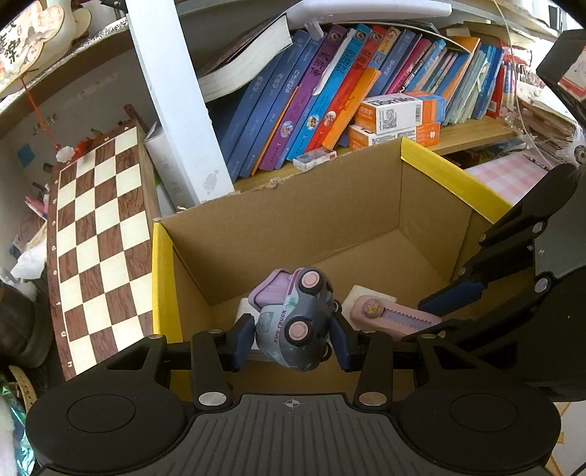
1. What's farther from the viewpoint: the surface at column 439, row 306 or the surface at column 273, row 66?
the surface at column 273, row 66
2. depth check: the surface at column 291, row 378 beyond the surface at column 361, row 364?
yep
3. Checking: how far is the surface at column 454, row 325 from my camera right now? In inches, please.
4.7 inches
4. How far back from the lens is the surface at column 223, row 99? In inches, please.
11.8 inches
5. Now find how far the surface at column 273, row 66 is from the surface at column 291, row 378. In inches, please.
13.7 inches
6. Compute the depth of the surface at column 416, row 257 in camera coordinates. In inches, please.
10.9 inches
